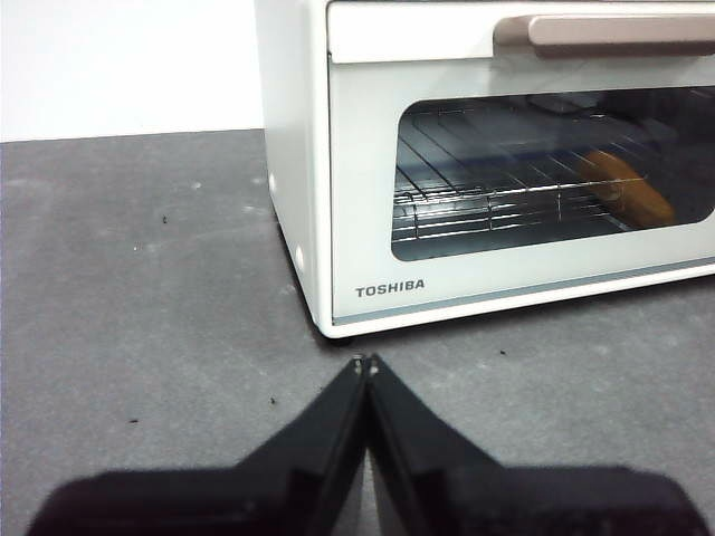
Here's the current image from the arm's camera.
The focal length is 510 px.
To center the handle at pixel (554, 36) on the tool axis, the gripper moves 8 cm to the right and 9 cm up.
In the pointing direction, the distance still to close between the jaws and the handle at pixel (554, 36) is 13 cm.
